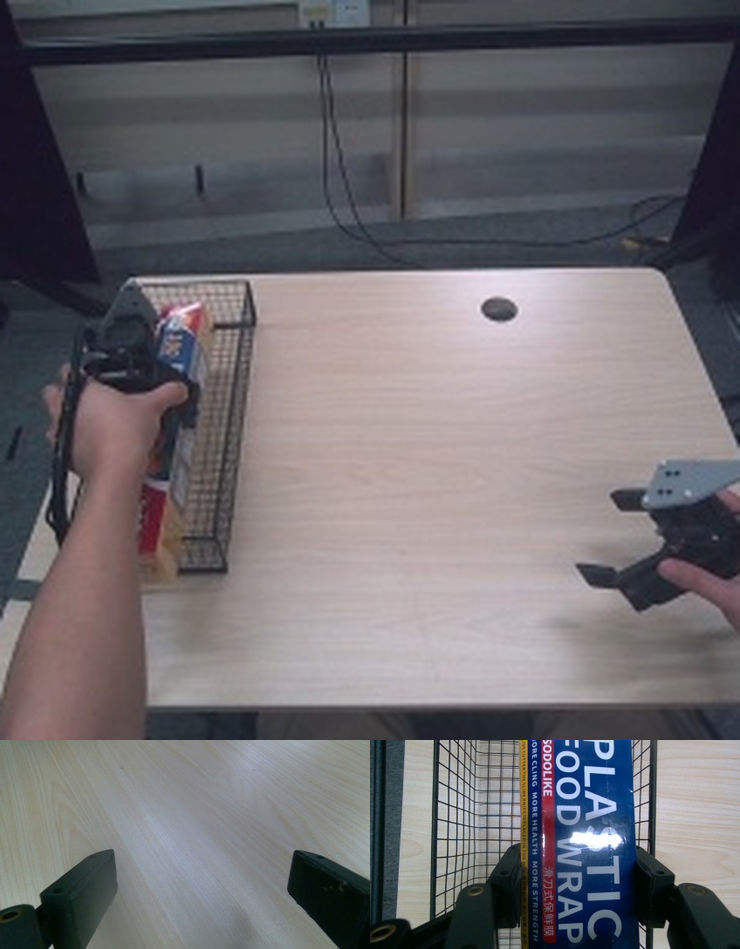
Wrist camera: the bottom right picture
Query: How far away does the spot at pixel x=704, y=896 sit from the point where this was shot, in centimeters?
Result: The depth is 6.4 centimeters.
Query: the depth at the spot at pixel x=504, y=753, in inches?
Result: It's 7.8 inches away.
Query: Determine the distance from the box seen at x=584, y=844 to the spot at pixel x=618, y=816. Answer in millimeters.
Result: Roughly 21 millimeters in a straight line.
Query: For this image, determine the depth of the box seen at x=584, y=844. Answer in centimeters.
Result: About 8.2 centimeters.
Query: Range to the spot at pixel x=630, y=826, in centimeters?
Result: Estimated at 8.6 centimeters.
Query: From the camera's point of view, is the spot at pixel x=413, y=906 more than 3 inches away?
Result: Yes.
